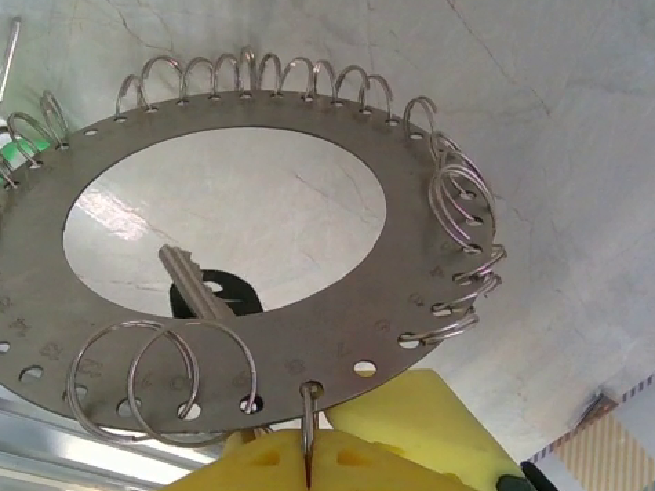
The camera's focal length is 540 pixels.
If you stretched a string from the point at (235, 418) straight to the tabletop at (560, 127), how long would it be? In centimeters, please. 27.3 centimeters
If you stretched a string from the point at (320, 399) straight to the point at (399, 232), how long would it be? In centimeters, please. 6.0 centimeters
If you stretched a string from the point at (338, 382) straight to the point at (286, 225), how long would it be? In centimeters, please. 17.0 centimeters
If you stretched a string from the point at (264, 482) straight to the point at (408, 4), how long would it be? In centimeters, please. 20.5 centimeters
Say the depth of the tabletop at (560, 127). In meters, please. 0.308 meters
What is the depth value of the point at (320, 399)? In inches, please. 4.1 inches
